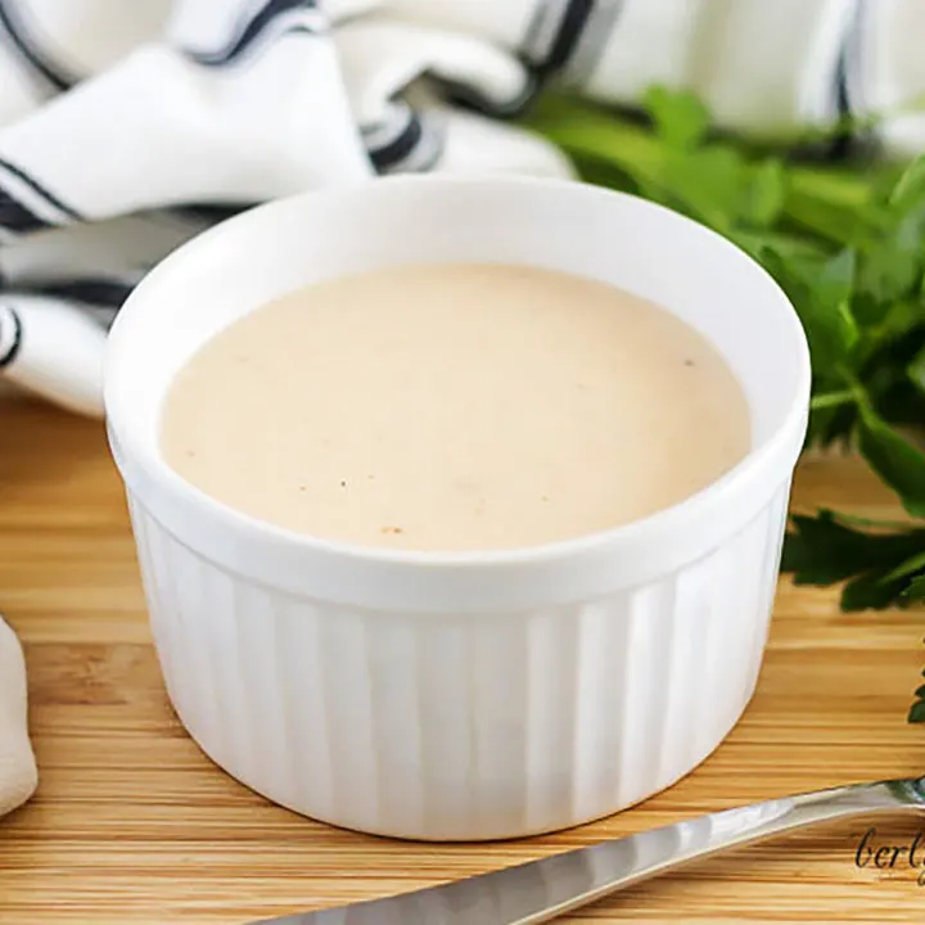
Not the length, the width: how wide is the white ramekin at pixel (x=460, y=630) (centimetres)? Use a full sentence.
To grasp the white ramekin at pixel (x=460, y=630), the gripper must open about 8.6 cm.
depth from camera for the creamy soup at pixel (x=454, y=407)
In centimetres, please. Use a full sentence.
From the viewpoint of this photo, the creamy soup at pixel (x=454, y=407) is 35.8 cm away.
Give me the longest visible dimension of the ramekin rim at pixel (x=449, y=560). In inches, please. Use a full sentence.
In the real world, the longest dimension of the ramekin rim at pixel (x=449, y=560) is about 3.4 in.
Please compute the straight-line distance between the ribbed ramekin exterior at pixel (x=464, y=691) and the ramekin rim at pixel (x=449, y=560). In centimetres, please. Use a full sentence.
A string stretched from the ribbed ramekin exterior at pixel (x=464, y=691) to the ramekin rim at pixel (x=449, y=560) would measure 2.0 cm.
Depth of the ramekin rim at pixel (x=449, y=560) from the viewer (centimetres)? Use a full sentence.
Relative to the camera, the ramekin rim at pixel (x=449, y=560) sits at a depth of 31.2 cm.
